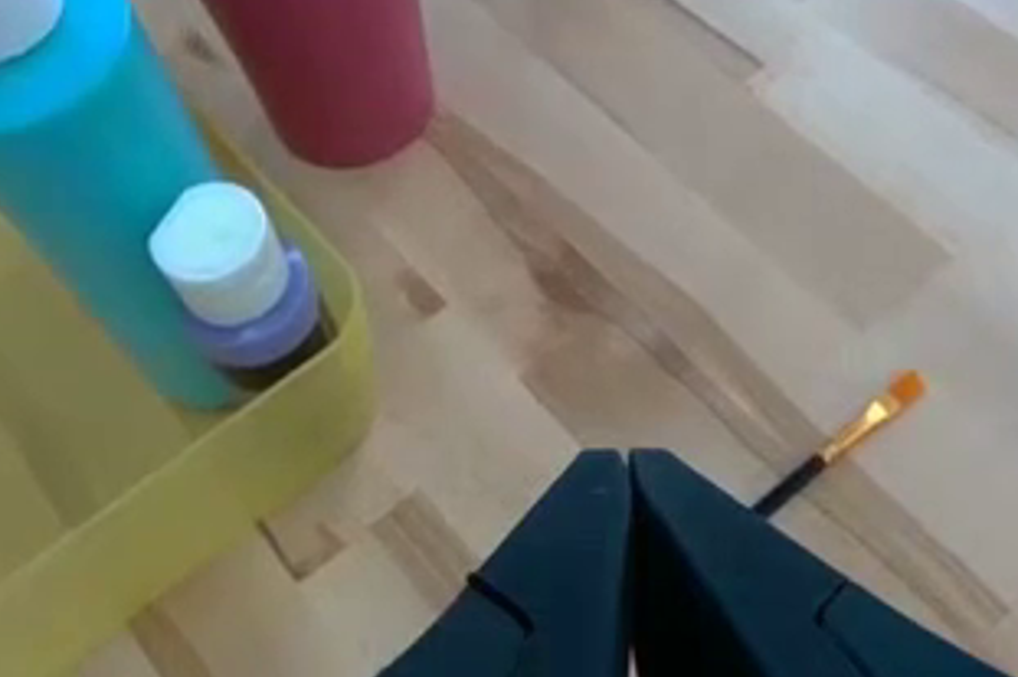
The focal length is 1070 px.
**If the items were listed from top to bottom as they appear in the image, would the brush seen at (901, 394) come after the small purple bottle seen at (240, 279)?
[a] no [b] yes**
[b] yes

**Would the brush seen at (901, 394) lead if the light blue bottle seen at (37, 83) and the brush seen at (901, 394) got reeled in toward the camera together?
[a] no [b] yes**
[a] no

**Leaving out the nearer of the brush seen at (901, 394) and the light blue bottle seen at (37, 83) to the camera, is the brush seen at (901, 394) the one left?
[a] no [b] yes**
[b] yes

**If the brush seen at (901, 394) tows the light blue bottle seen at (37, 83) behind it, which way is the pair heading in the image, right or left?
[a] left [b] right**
[b] right

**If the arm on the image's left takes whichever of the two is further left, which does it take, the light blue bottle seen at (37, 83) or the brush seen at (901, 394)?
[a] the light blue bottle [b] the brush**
[a] the light blue bottle

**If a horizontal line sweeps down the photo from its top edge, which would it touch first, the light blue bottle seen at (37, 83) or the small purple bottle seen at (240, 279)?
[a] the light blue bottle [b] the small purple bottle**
[a] the light blue bottle

